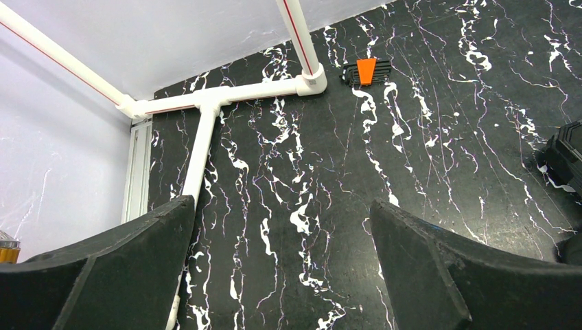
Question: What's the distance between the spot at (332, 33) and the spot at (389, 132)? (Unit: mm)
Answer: 230 mm.

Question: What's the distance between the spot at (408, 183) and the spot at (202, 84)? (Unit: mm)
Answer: 422 mm.

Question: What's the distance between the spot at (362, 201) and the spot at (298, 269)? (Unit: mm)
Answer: 122 mm.

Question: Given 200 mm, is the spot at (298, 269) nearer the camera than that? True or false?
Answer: False.

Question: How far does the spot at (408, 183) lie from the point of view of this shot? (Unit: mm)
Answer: 387 mm.

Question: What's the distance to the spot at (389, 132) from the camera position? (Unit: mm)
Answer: 424 mm.

